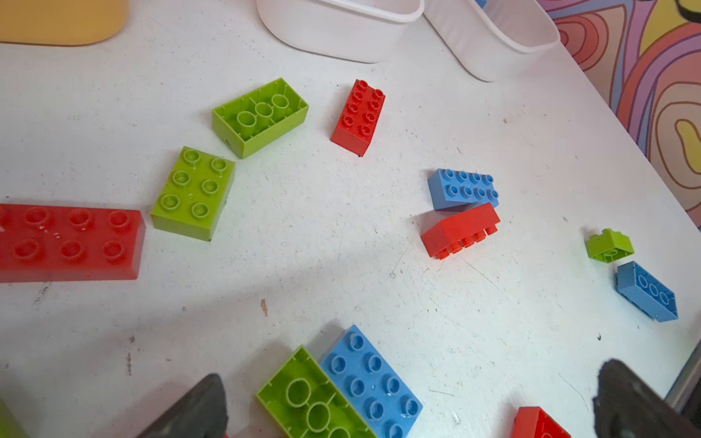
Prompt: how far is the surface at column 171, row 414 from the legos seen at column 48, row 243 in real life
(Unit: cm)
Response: 14.7 centimeters.

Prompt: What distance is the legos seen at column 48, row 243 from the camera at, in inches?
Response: 6.9 inches.

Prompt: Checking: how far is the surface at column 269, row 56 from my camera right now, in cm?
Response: 30.4 centimeters.

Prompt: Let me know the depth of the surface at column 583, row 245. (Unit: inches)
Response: 13.8 inches.

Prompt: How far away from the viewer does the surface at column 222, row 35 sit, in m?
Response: 0.295 meters.

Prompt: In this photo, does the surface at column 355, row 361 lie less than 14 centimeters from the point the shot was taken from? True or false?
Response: False.

